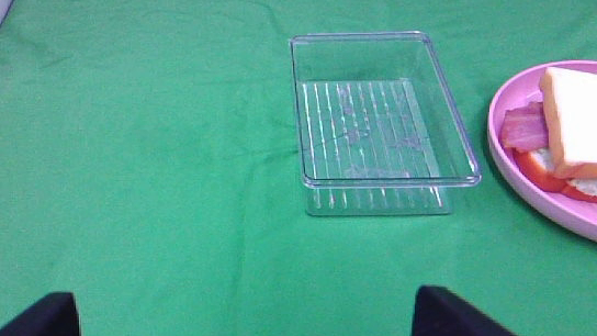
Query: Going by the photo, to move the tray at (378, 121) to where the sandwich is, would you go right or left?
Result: Right
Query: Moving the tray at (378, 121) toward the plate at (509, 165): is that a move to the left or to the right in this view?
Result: Right
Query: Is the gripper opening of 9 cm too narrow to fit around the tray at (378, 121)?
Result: Yes
